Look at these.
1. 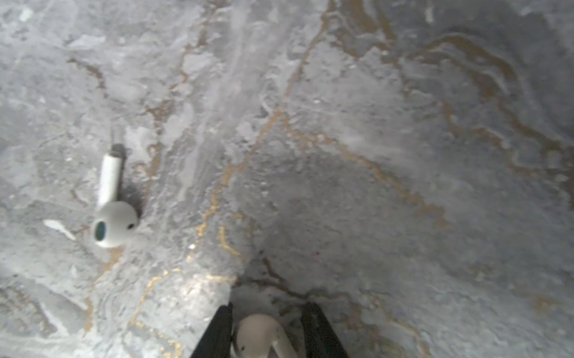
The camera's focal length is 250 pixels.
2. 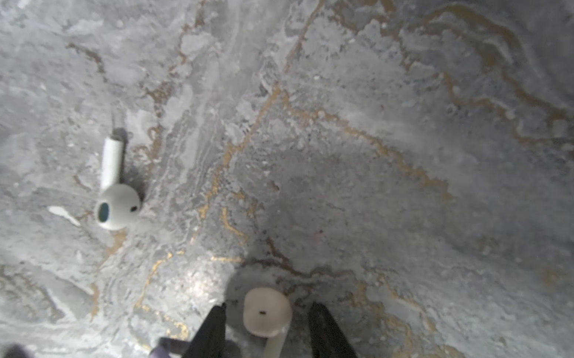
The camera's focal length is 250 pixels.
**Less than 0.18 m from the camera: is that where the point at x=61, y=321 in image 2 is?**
yes

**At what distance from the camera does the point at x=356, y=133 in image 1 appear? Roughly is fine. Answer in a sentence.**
The point at x=356, y=133 in image 1 has a depth from the camera of 0.09 m.

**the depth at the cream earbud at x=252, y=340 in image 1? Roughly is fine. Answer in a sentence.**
The camera is separated from the cream earbud at x=252, y=340 in image 1 by 0.09 m.

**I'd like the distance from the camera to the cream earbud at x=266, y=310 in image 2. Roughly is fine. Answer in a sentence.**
As far as I can tell, the cream earbud at x=266, y=310 in image 2 is 0.09 m from the camera.

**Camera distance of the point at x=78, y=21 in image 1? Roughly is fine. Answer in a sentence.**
From where the picture was taken, the point at x=78, y=21 in image 1 is about 0.09 m away.

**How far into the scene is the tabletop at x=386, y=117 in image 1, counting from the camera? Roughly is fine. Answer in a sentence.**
The estimated depth of the tabletop at x=386, y=117 in image 1 from the camera is 0.09 m.

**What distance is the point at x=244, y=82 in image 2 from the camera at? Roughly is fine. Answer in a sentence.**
The point at x=244, y=82 in image 2 lies at roughly 0.09 m from the camera.

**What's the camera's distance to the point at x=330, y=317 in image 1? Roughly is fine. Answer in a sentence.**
Measured from the camera, the point at x=330, y=317 in image 1 is 0.10 m away.

